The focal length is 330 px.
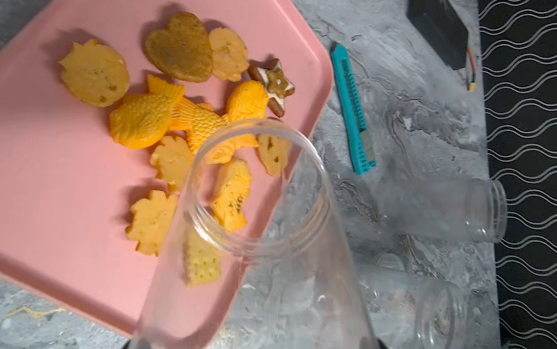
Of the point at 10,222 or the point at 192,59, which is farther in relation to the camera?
the point at 192,59

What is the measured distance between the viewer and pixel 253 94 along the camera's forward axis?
28.0 cm

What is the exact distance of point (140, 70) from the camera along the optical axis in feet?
0.79

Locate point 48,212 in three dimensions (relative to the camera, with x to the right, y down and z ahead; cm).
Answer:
(-14.4, 2.2, 19.6)

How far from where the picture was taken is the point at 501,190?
36.8 cm

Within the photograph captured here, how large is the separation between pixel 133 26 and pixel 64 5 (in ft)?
0.15

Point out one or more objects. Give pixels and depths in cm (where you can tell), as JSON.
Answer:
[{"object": "clear jar", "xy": [267, 284]}, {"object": "pink tray", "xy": [8, 161], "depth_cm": 18.5}, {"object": "cookies", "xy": [144, 120], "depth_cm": 21.9}]

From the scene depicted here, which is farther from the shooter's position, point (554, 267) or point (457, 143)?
point (554, 267)

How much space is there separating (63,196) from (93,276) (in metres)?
0.05

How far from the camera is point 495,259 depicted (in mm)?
716

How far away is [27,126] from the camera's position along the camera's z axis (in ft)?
0.63

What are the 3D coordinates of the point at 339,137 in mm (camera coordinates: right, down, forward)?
(69, -40, 388)

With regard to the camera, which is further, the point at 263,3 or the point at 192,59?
the point at 263,3

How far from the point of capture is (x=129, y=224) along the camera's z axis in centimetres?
22.4

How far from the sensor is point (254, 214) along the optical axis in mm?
291

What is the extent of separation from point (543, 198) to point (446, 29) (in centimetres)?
37.1

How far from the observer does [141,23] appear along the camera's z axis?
24.2 cm

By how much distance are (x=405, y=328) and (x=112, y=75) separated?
1.461ft
